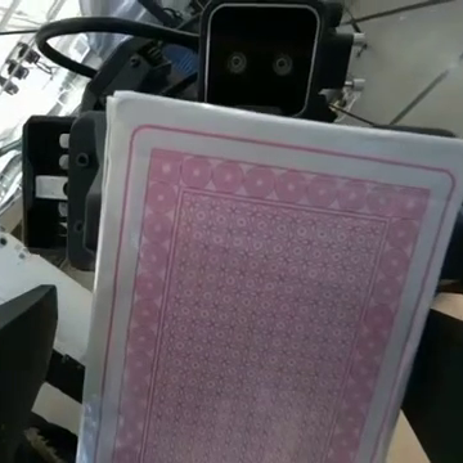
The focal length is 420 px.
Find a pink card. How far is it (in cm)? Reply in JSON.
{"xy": [264, 278], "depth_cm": 8.3}
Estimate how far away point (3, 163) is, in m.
4.55
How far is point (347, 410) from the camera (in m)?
0.09
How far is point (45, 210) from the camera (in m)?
0.17
